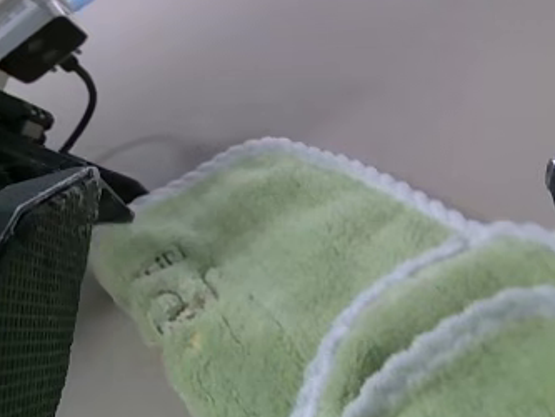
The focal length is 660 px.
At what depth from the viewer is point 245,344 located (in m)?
0.235

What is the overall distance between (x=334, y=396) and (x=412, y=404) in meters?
0.024

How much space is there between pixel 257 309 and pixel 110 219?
0.084 metres

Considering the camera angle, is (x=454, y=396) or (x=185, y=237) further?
(x=185, y=237)

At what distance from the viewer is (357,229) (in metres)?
0.254

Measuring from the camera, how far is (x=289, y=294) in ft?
0.806

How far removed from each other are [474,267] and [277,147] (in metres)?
0.136

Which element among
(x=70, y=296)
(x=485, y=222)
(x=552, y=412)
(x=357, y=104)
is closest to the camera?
(x=70, y=296)

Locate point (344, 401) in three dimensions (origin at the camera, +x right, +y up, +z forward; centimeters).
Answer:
(1.9, -5.5, 19.5)

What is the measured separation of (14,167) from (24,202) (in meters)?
0.230

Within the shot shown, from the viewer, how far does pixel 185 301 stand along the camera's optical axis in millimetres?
264

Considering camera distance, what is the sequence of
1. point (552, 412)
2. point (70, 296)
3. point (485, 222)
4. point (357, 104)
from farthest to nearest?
point (357, 104) > point (485, 222) > point (552, 412) > point (70, 296)

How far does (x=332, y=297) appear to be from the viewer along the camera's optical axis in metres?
0.234

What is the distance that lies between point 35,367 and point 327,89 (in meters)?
0.290

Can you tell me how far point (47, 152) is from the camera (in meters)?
0.298

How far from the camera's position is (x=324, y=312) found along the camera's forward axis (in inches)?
9.09

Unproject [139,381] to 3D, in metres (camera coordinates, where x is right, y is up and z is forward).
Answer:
(-0.052, -0.065, 0.253)

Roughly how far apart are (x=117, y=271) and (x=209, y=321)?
6.7 centimetres

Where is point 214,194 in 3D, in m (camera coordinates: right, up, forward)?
(-0.030, 0.007, 0.309)

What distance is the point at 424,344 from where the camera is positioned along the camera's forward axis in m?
0.195

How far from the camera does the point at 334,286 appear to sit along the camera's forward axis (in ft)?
0.782

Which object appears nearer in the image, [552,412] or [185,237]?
[552,412]
